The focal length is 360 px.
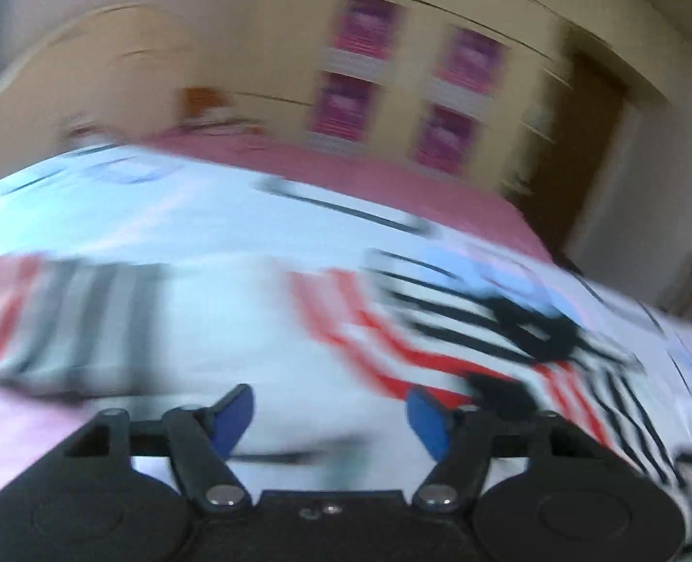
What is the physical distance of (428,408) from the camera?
0.370 ft

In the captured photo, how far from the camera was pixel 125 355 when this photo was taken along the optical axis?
0.626ft

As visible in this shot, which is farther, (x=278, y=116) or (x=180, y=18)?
(x=278, y=116)

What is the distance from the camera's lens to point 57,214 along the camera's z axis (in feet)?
0.954

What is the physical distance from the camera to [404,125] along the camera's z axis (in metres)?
2.330

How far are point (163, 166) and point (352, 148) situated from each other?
2115 millimetres

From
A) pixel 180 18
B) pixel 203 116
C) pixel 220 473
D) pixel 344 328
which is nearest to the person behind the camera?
pixel 220 473

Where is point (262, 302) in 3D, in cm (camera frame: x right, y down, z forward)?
(-6.6, 1.6, 27.8)

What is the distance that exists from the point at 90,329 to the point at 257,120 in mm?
2489

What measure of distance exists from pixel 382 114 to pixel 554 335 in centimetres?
228.2

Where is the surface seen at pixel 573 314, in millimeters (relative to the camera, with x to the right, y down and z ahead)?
(326, 43, 442)

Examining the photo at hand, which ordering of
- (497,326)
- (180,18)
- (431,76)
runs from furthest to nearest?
1. (431,76)
2. (180,18)
3. (497,326)

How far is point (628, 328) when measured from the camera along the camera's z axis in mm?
475

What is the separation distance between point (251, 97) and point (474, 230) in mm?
1822

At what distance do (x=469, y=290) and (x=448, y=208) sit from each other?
47.45 inches

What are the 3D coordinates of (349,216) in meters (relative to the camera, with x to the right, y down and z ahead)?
(0.005, -0.086, 0.481)

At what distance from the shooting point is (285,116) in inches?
91.67

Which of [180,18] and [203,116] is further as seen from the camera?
[203,116]

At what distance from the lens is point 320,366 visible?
0.773 feet

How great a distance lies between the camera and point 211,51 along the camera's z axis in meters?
1.604

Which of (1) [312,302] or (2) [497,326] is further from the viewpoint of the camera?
(2) [497,326]

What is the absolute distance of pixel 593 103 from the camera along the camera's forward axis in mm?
2368

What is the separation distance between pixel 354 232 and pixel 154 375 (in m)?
0.307
